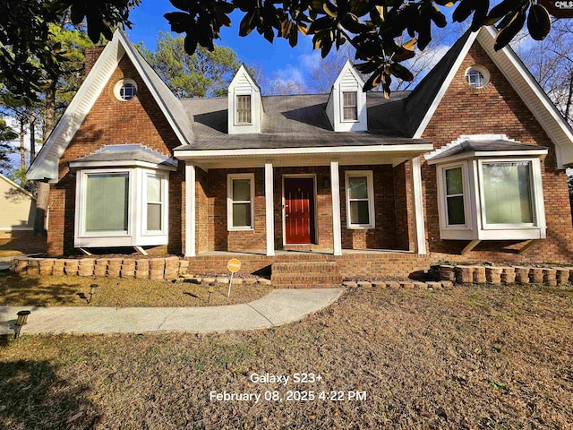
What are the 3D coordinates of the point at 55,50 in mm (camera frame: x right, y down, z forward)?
(-2744, -1955, 3225)

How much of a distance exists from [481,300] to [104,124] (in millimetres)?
11124

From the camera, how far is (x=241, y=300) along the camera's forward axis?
18.4ft

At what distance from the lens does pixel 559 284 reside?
6152 mm

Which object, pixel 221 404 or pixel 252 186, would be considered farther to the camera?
pixel 252 186

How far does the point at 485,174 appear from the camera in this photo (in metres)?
7.25

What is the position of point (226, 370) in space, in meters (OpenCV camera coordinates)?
(-0.69, 1.77, 3.08)

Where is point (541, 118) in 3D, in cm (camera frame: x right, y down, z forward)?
(736, -278, 782)

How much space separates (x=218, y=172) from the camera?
9.27 m

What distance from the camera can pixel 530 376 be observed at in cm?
299

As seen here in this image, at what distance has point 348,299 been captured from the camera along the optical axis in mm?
5578

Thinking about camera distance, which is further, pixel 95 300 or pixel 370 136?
pixel 370 136

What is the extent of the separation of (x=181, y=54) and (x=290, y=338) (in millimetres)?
22875

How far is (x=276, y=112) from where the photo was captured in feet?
34.7

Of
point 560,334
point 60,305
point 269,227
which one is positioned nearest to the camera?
point 560,334

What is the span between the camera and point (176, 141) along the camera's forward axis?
8352 mm

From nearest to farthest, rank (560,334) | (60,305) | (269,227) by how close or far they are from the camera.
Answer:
(560,334) → (60,305) → (269,227)

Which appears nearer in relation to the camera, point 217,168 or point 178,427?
point 178,427

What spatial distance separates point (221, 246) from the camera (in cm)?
918

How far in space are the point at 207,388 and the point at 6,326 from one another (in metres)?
3.90

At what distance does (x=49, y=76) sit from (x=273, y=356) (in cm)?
439

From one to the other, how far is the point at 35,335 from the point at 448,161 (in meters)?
9.67

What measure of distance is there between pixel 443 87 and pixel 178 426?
376 inches
